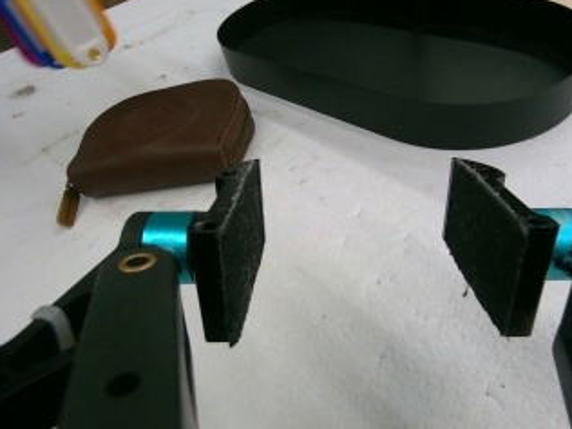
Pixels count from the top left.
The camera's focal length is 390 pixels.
(1) the pouch how wide
Tell me briefly.
Solution: For the pouch, the width is 10.9 centimeters.
(2) what's the real distance the pouch seen at x=158, y=138 to the tags seen at x=53, y=28
Tell me briefly.
Solution: Straight-line distance, the pouch to the tags: 7.4 centimeters.
